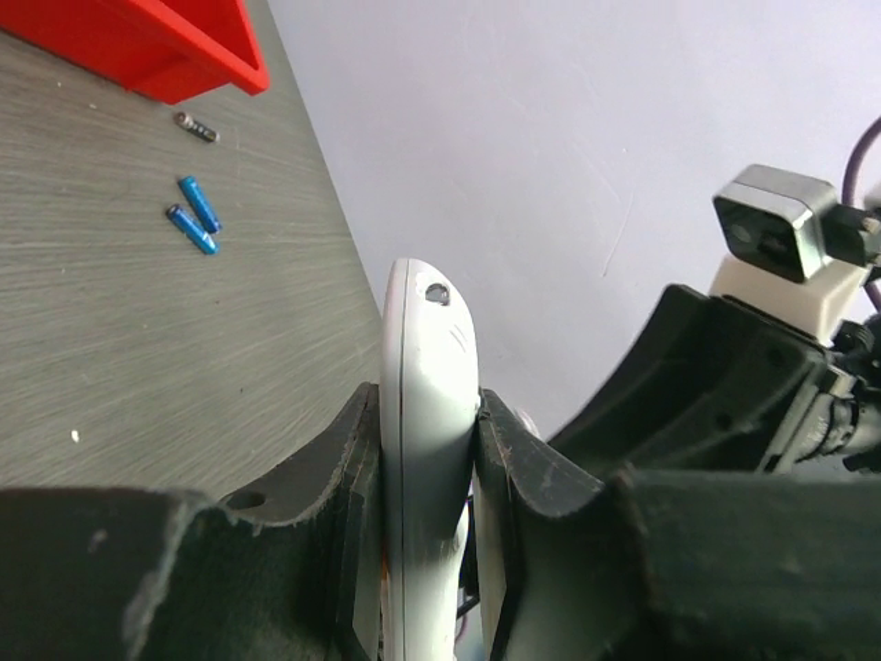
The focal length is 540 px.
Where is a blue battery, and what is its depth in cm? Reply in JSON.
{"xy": [190, 189], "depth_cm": 38.2}
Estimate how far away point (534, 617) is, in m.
0.061
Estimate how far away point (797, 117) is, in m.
0.666
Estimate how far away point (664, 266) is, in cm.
71.6
